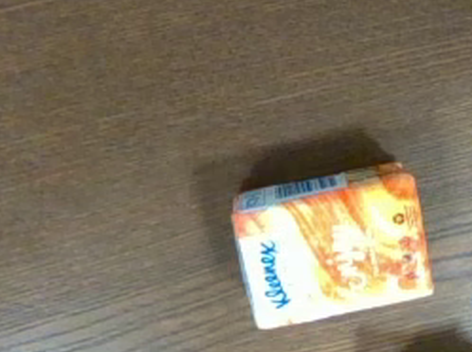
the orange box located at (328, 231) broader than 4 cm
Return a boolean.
True
